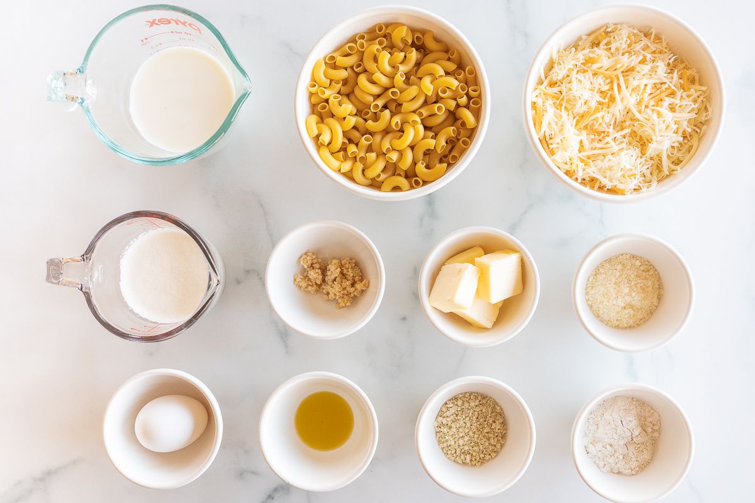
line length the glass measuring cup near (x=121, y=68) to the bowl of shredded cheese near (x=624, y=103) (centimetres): 39.8
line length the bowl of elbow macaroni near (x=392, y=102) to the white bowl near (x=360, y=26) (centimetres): 6.2
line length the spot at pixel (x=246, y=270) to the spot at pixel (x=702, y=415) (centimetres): 41.3
